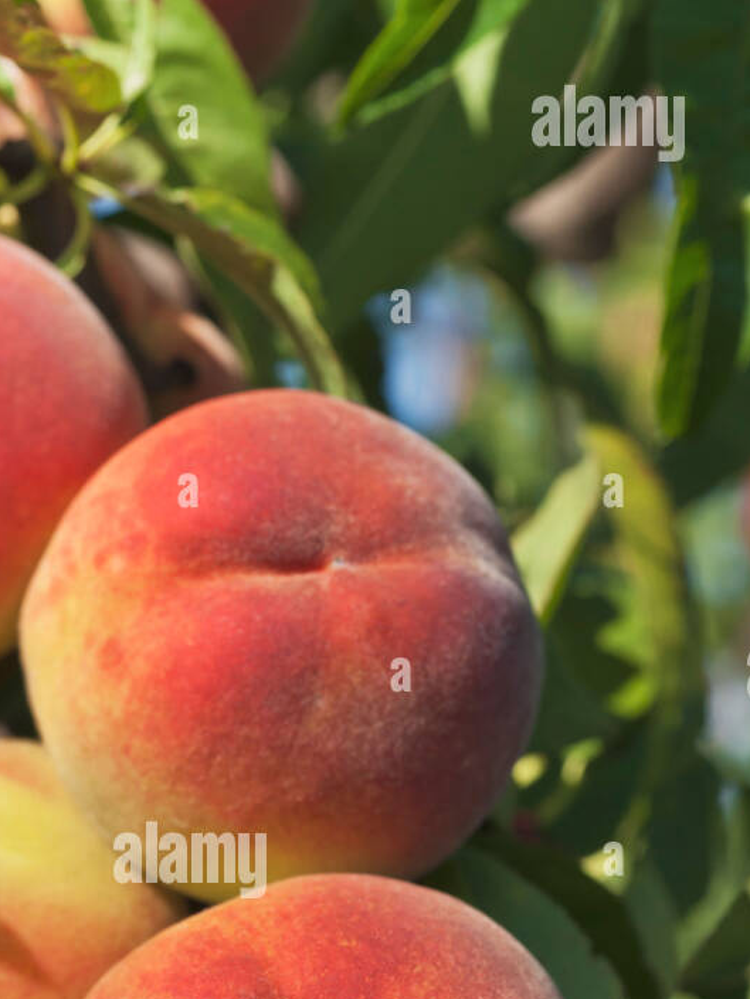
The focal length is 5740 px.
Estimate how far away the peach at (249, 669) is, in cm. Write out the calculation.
Opposite edges: (19, 639), (540, 639)
Real size ≈ 6.6 cm
Size in pixels = 540 − 19 = 521 px
Depth = focal length × real size / size in pixels = 5740 × 6.6 / 521 = 72.7 cm
